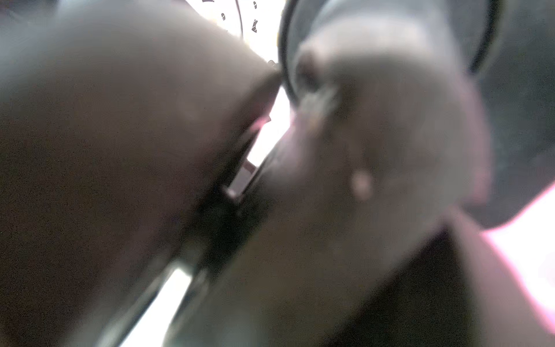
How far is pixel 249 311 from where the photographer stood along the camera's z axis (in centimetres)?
5.1

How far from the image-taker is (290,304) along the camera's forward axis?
0.162 ft
